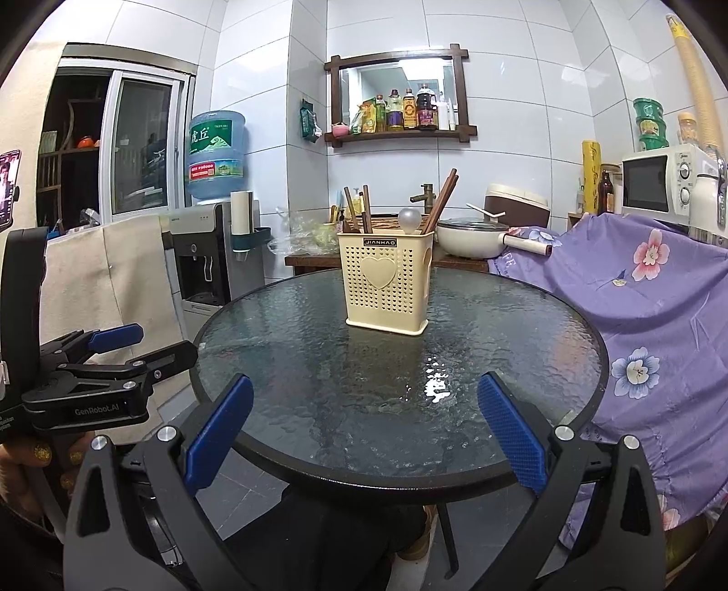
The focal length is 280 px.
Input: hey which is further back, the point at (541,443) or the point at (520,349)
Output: the point at (520,349)
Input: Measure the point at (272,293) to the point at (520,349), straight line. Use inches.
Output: 21.9 in
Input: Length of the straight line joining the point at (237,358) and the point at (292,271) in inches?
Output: 34.2 in
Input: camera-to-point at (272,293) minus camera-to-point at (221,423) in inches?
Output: 23.1 in
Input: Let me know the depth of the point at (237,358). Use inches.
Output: 14.8 in
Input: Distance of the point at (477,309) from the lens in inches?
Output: 20.6 in
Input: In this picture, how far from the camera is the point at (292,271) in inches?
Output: 47.8 in
